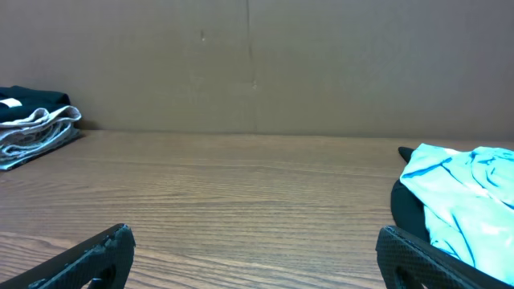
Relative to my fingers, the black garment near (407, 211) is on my right.
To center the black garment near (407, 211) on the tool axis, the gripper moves 21 cm to the right and 16 cm down.
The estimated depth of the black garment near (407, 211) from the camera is 36 cm.
